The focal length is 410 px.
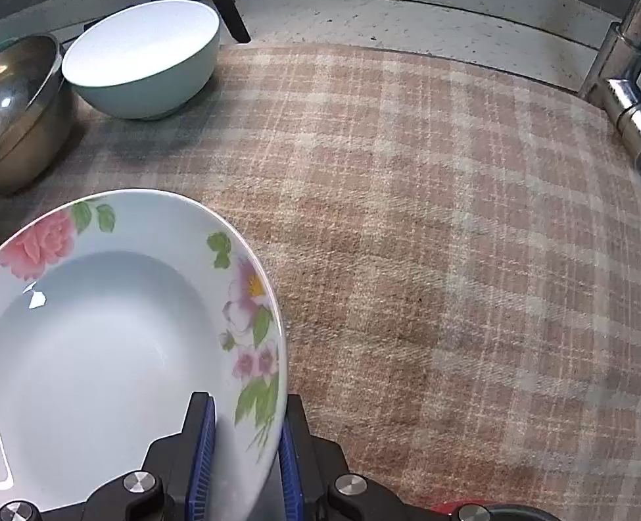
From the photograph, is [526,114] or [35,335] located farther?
[526,114]

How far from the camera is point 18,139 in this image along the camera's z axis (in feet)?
0.643

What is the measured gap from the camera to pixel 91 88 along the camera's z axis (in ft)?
0.653

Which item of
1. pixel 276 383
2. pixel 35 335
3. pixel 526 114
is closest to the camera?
pixel 276 383

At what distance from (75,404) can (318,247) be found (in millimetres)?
143

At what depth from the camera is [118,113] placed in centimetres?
23.0

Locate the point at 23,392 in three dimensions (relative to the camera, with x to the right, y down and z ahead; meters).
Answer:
(-0.132, 0.058, 0.140)

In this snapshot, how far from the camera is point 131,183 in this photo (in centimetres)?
24.2

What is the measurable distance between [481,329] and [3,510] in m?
0.207

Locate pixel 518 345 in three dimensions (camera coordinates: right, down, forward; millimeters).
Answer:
(106, 41, 194)

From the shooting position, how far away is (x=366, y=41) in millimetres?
329

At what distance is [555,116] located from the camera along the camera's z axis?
24.8 centimetres

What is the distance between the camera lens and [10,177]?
0.215m

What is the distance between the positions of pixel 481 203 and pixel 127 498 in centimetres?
22.3

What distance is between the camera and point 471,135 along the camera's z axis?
0.797 feet

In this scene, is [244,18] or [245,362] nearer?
[245,362]

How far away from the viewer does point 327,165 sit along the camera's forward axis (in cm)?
23.7

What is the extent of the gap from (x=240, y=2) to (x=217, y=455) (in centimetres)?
42.6

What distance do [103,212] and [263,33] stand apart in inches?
10.62

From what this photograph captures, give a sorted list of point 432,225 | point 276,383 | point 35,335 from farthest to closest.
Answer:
point 432,225, point 35,335, point 276,383

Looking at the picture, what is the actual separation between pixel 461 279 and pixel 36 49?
1.125 ft

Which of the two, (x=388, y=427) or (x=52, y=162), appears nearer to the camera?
(x=388, y=427)

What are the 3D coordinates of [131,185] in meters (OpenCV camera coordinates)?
(-0.121, -0.052, 0.241)
